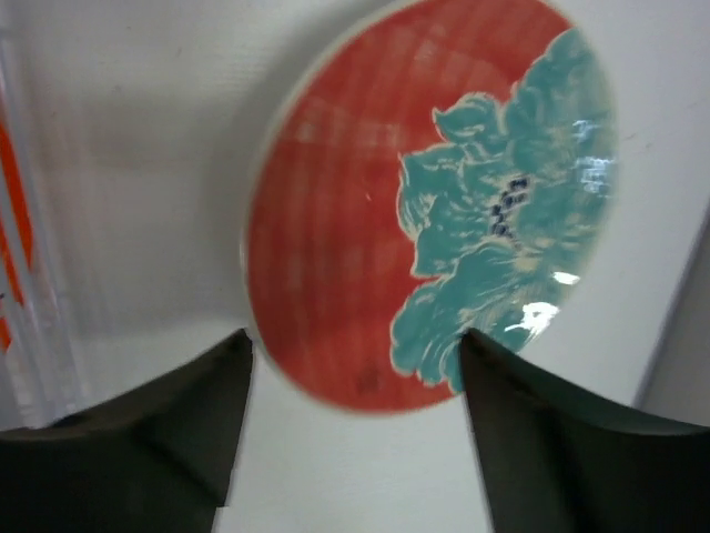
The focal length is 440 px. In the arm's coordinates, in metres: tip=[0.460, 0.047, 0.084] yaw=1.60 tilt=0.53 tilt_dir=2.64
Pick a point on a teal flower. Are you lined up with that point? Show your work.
Teal flower: pixel (433, 200)
Going straight down, the gripper lands at: (314, 265)
Gap right in the picture ≈ 0.062 m
Gap up in the picture ≈ 0.027 m
Picture right, in the arm's axes = (cos(yaw), sin(yaw)) = (cos(1.60), sin(1.60)) = (-0.029, 1.000)
Picture up, in the arm's axes = (-sin(yaw), cos(yaw)) = (-1.000, -0.029)
Move = gap right × picture right + gap up × picture up = 0.062 × (-0.029, 1.000) + 0.027 × (-1.000, -0.029) = (-0.029, 0.061) m
Goal = tip + move = (0.460, 0.047) + (-0.029, 0.061) = (0.431, 0.108) m
Distance to move = √((-0.029)² + 0.061²) = 0.068 m
Lined up (within 0.02 m)? 0.068 ≥ 0.02, so no
